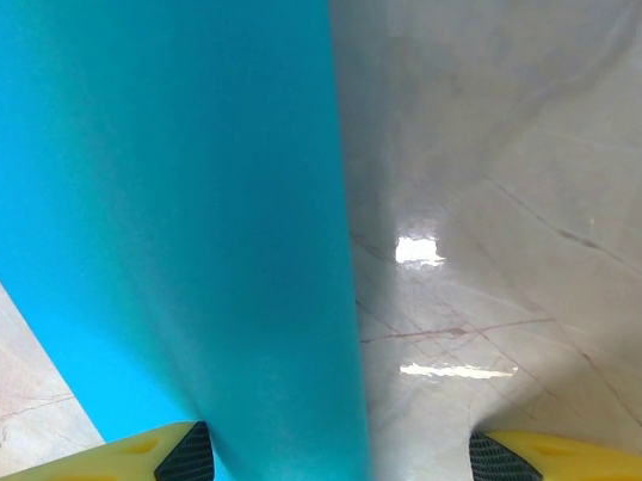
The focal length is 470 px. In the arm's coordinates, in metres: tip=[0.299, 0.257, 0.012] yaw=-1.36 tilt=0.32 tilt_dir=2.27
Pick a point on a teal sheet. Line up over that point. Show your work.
Teal sheet: pixel (156, 213)
Where the gripper would land: (351, 433)
Error right in the picture ≈ -0.032 m
Error up in the picture ≈ 0.047 m
Picture right, in the arm's axes = (cos(yaw), sin(yaw)) = (cos(-1.36), sin(-1.36)) = (0.209, -0.978)
Picture up, in the arm's axes = (-sin(yaw), cos(yaw)) = (0.978, 0.209)
Move = error right · picture right + error up · picture up = -0.032 · (0.209, -0.978) + 0.047 · (0.978, 0.209) = (0.039, 0.041) m
Target = tip + move = (0.299, 0.257) + (0.039, 0.041) = (0.338, 0.298) m
Length of the move = √(0.039² + 0.041²) = 0.057 m
Lined up before the move (within 0.02 m)? 0.057 ≥ 0.02, so no
